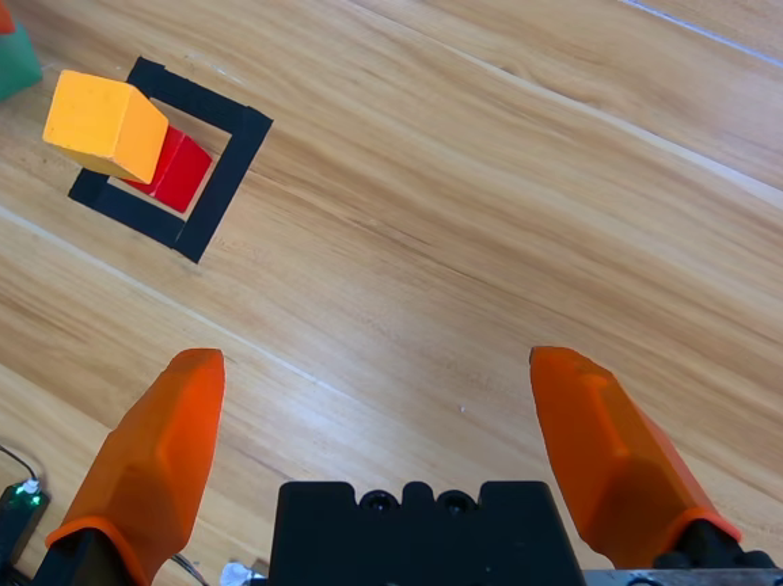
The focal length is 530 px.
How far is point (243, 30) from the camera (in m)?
0.338
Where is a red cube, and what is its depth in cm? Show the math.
Position in the image: (183, 163)
Endpoints: (153, 197), (188, 137)
Span in the image = √((188 - 153)² + (197 - 137)²) = 69 px
Actual span ≈ 4.0 cm
Depth = focal length × actual span / span in the image = 530 × 4.0 / 69 = 30.7 cm
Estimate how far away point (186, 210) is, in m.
0.338
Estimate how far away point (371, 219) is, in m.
0.325
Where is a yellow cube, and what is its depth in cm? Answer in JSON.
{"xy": [102, 121], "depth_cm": 26.0}
